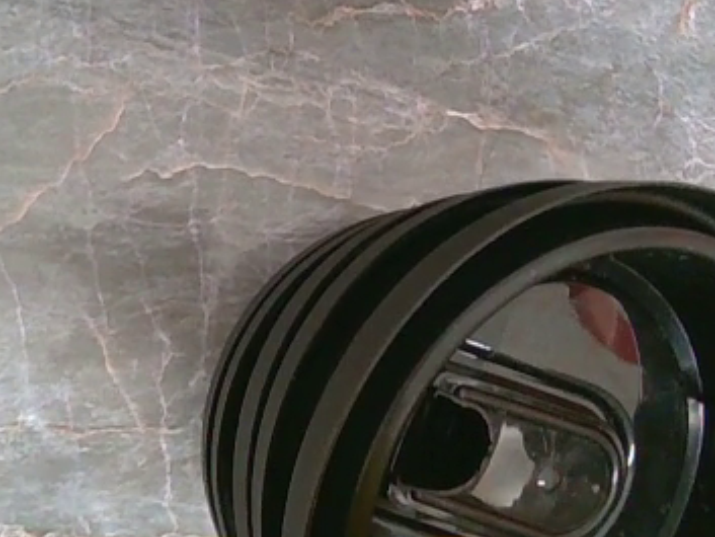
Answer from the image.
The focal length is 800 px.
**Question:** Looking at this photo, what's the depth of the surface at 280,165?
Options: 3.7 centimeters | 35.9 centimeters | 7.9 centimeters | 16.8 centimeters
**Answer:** 16.8 centimeters

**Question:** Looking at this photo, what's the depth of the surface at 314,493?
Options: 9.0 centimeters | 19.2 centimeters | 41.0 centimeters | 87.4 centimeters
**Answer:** 9.0 centimeters

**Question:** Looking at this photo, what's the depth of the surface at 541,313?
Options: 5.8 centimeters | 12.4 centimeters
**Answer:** 12.4 centimeters

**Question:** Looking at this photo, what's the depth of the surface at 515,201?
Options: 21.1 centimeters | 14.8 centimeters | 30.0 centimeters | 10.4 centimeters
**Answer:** 10.4 centimeters

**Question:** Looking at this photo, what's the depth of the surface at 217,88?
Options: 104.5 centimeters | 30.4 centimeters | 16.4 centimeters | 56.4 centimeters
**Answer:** 16.4 centimeters

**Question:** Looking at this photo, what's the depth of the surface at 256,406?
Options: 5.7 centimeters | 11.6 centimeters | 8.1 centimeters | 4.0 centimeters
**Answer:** 11.6 centimeters

